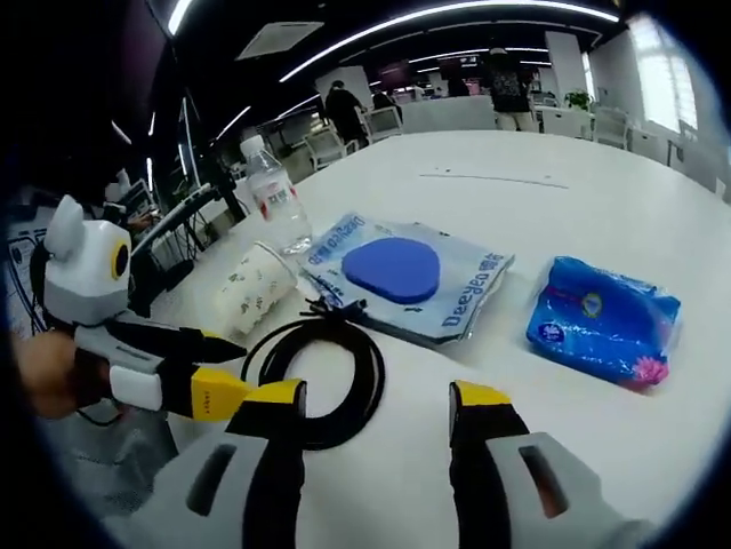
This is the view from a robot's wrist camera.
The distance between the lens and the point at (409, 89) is 264.1 cm.
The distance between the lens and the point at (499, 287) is 18.6 cm.
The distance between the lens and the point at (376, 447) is 11.9 cm.
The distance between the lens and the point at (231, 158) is 403.5 cm.
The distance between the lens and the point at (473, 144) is 57.8 cm.
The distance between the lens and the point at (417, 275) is 21.1 cm.
